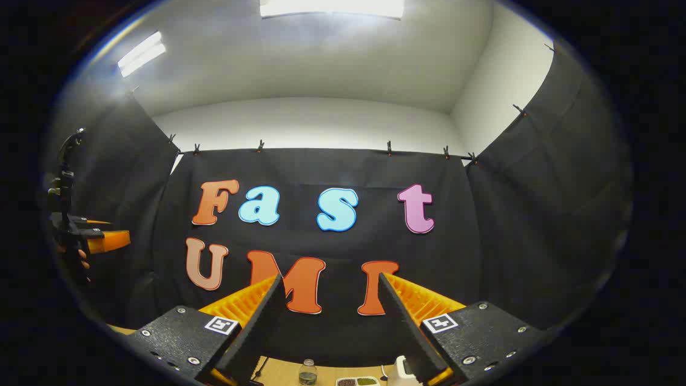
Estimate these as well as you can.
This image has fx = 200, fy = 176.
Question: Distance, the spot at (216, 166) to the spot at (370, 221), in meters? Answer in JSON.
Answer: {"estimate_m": 0.899}

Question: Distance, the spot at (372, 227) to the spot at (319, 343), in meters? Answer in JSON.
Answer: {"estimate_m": 0.643}

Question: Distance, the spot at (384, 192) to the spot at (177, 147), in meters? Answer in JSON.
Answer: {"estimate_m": 1.323}

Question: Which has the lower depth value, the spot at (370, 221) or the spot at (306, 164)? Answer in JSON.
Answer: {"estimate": "spot at (370, 221)"}

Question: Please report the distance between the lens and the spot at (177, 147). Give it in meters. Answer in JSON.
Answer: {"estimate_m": 0.943}

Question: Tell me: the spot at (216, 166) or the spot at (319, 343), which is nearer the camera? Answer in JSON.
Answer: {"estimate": "spot at (319, 343)"}

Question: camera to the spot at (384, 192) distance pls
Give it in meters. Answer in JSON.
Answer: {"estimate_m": 0.962}

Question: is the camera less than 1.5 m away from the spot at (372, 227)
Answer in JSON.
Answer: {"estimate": true}

